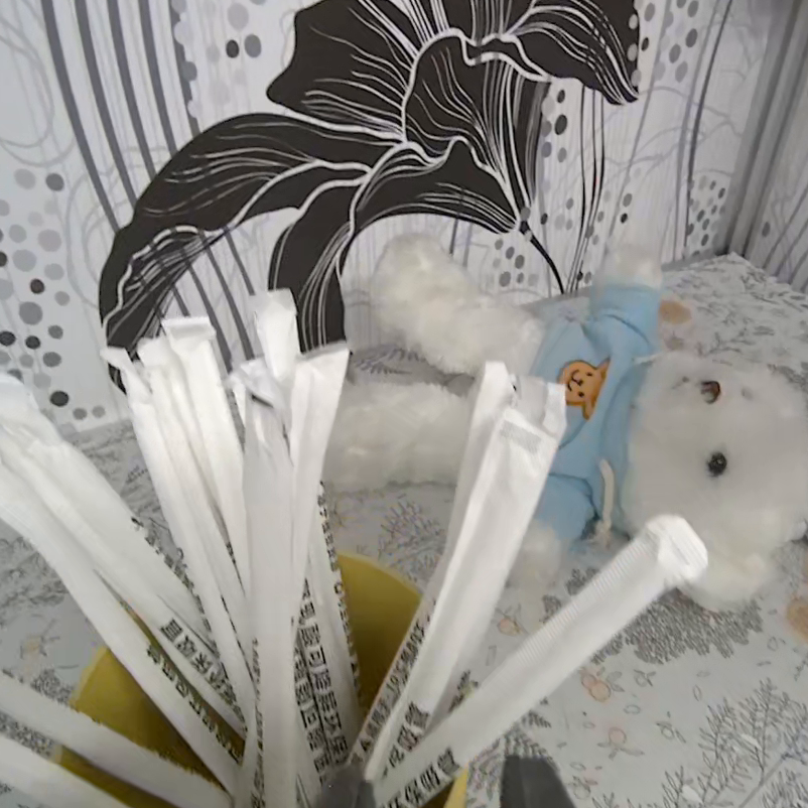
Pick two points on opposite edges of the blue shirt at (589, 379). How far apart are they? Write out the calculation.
Actual span ≈ 15.7 cm
Opposite edges: (556, 530), (611, 284)
Apparent span = √((611 - 556)² + (530 - 284)²) = 252 px
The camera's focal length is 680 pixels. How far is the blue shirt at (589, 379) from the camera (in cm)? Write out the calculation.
Depth = focal length × actual span / apparent span = 680 × 15.7 / 252 = 42.4 cm
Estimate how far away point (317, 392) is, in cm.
20.7
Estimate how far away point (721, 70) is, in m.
0.68
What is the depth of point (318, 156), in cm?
52.8
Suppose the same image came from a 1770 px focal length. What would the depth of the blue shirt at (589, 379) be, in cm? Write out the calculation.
Depth = focal length × actual span / apparent span = 1770 × 15.7 / 252 = 110.3 cm
